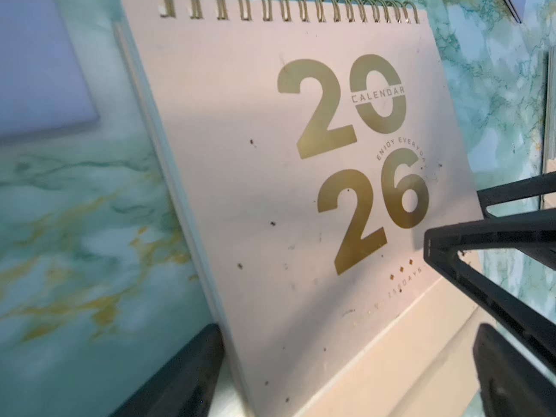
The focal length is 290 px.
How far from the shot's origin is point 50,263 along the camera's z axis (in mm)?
94

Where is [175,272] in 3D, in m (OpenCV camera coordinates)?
(-0.031, 0.019, 0.105)

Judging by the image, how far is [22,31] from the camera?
0.287ft

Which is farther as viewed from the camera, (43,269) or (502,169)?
(502,169)

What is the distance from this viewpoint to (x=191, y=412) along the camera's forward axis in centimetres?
9.5

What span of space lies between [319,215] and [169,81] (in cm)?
6.8

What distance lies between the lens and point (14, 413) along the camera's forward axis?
9.2 cm

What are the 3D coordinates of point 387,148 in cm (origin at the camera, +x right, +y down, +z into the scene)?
(5.5, -2.8, 13.4)

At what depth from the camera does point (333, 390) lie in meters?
0.122

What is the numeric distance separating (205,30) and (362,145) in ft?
0.247

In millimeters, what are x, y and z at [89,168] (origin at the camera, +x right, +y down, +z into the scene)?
(-52, -12, 96)

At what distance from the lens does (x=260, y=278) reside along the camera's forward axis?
4.25 inches

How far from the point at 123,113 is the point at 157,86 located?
0.041ft

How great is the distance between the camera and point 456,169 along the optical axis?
0.156 m

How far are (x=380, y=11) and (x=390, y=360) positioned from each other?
0.167 metres

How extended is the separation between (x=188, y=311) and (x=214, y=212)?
0.031 m

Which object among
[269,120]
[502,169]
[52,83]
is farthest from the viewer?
[502,169]

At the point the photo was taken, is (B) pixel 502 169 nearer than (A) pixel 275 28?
No

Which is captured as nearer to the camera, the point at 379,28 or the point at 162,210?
the point at 162,210

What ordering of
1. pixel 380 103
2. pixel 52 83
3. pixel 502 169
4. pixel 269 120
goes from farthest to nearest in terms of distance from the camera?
pixel 502 169 → pixel 380 103 → pixel 269 120 → pixel 52 83

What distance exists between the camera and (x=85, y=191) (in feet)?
0.316

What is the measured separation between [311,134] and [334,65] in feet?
0.114

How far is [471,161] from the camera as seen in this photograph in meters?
0.177
